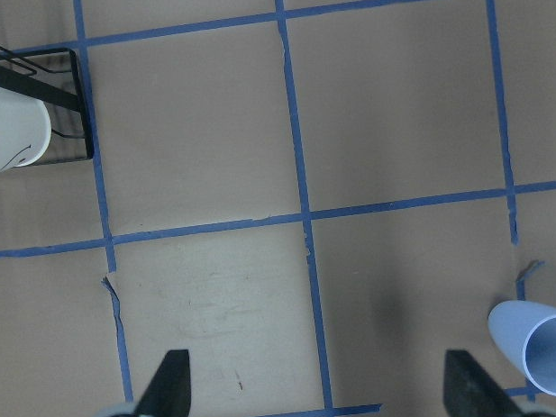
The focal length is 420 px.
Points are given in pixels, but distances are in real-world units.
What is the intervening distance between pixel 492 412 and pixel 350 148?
40.5 centimetres

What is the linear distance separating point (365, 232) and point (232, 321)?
0.19 meters

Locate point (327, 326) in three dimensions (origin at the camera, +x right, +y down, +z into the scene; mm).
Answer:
(59, 142, 500)

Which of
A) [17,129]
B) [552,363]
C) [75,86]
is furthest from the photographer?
[75,86]

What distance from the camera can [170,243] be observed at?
0.51 m

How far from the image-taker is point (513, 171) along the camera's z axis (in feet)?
1.60

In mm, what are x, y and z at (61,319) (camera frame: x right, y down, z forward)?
(-265, 136, 512)

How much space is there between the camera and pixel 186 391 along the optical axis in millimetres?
141

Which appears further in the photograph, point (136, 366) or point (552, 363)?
point (136, 366)

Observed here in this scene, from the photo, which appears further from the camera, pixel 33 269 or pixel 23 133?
pixel 33 269

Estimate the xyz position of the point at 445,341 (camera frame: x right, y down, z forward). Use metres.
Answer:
(0.200, 0.159, 0.496)

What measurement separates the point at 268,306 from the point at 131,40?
35.8 centimetres

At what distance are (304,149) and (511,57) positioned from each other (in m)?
0.26

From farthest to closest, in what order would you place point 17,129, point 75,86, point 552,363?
point 75,86
point 552,363
point 17,129

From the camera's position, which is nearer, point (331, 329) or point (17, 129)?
point (17, 129)

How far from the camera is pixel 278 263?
1.642 ft

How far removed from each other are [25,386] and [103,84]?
1.261 ft

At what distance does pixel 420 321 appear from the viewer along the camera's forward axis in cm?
49.6

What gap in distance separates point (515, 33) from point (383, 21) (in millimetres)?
155

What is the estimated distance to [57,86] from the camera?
1.612 feet

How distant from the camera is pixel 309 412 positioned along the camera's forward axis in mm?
503

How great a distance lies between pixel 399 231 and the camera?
0.49 m

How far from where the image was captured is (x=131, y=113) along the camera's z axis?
19.79 inches
